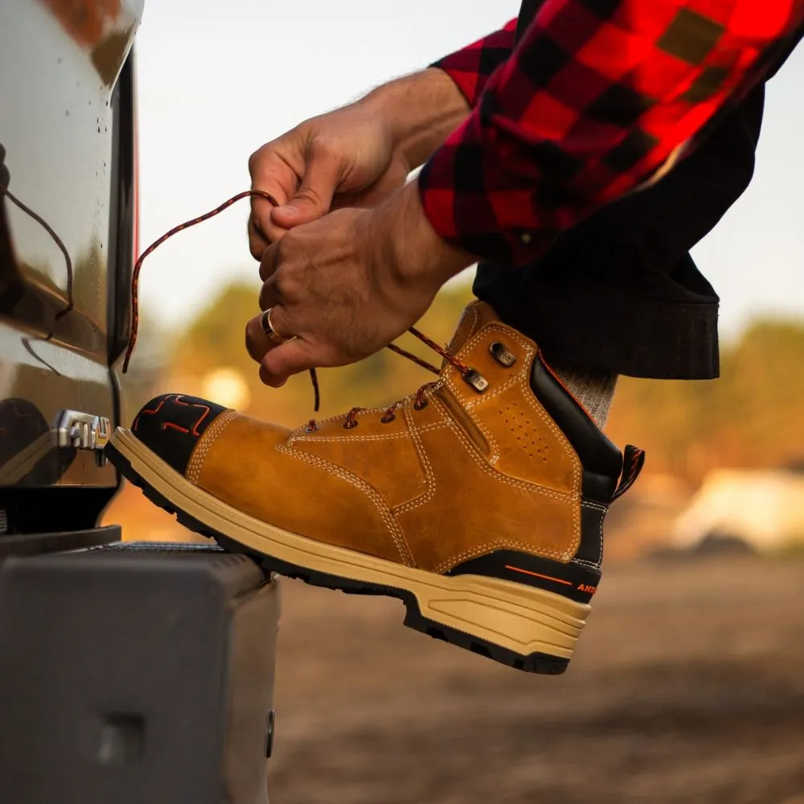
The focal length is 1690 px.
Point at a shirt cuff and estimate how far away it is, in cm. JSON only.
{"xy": [478, 61], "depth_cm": 114.9}
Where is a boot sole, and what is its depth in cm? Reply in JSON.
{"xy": [323, 564], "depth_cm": 99.8}
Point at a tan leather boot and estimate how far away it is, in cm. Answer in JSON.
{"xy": [413, 495], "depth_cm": 101.0}
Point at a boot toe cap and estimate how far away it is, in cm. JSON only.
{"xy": [174, 426], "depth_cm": 102.0}
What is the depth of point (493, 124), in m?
0.863
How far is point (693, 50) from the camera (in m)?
0.840
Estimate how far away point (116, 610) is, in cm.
81.6
